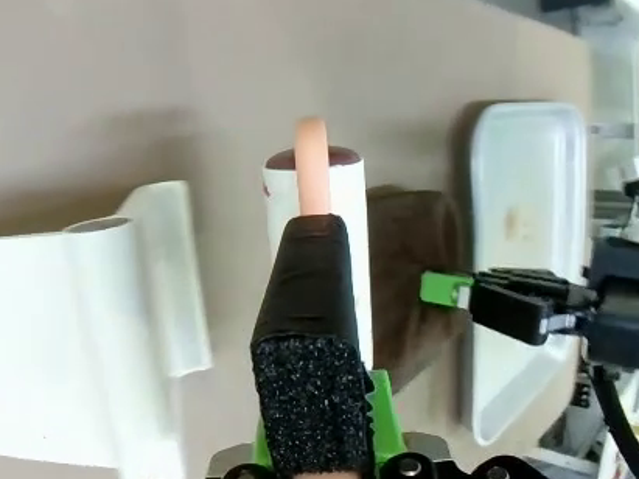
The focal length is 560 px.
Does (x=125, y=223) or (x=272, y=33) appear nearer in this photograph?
(x=125, y=223)

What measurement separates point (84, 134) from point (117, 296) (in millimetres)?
113

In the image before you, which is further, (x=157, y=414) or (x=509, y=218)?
(x=509, y=218)

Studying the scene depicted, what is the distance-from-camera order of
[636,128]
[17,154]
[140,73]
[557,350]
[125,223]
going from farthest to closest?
[636,128] → [557,350] → [140,73] → [17,154] → [125,223]

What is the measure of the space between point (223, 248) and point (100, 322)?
14.9 centimetres

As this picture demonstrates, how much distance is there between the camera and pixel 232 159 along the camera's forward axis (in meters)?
0.321

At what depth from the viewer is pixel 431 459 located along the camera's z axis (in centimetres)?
10.7

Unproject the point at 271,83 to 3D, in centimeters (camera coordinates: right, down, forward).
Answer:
(-2.9, -9.6, 33.6)

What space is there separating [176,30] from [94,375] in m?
0.188

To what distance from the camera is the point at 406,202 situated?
43.9cm

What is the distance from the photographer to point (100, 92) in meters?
0.256

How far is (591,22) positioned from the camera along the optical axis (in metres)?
3.448

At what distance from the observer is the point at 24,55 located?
22.5 cm

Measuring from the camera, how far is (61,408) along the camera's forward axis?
204mm

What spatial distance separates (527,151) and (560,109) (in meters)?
0.088

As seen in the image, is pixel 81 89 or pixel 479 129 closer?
pixel 81 89

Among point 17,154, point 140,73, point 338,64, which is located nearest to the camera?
point 17,154

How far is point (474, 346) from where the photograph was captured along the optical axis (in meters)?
0.545

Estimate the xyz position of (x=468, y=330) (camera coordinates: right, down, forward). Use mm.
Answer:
(152, 91, 552)

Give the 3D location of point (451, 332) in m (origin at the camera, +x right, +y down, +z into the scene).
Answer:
(0.123, 0.085, 0.508)

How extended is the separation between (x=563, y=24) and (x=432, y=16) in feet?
12.364

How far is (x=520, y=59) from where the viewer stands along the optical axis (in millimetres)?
597

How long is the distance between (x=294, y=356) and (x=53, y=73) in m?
0.211
